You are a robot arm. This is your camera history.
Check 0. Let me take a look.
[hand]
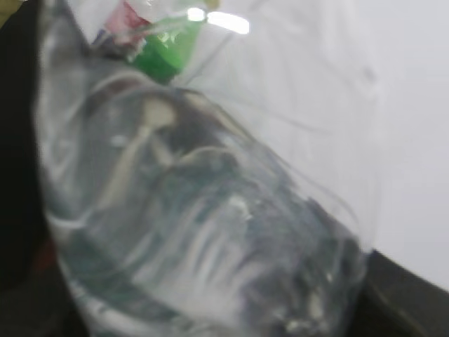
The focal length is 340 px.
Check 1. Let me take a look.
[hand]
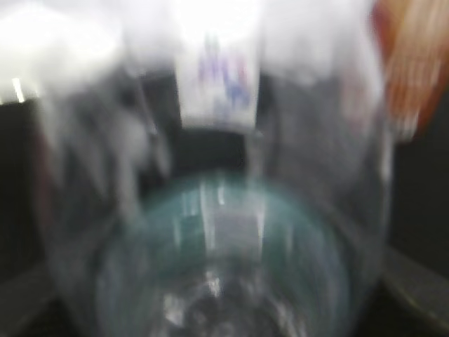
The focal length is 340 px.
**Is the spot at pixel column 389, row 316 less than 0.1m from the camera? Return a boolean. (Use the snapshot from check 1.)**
True

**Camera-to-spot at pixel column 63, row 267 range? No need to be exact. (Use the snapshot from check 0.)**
Depth: 0.08m.

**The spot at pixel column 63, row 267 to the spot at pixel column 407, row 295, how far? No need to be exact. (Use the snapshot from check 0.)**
Straight line: 0.07m.

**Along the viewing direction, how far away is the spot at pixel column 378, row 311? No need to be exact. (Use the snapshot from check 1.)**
0.07m from the camera.

